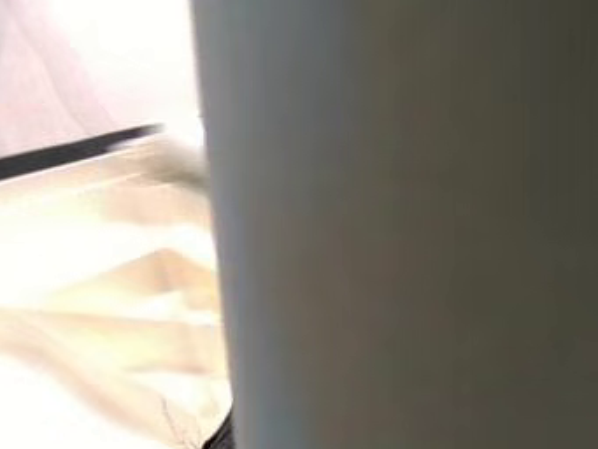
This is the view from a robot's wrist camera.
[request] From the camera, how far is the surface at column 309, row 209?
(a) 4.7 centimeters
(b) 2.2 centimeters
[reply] a
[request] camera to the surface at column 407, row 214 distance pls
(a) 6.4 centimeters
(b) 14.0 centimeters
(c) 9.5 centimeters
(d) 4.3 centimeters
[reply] d
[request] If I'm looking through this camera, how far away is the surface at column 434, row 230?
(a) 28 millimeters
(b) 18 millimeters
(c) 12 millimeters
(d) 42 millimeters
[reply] d
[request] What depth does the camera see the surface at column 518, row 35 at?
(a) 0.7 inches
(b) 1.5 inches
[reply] b
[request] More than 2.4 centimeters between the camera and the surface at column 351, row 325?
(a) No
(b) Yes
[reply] b
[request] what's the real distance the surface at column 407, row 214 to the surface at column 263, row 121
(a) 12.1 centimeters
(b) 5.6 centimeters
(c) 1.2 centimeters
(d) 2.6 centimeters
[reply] c
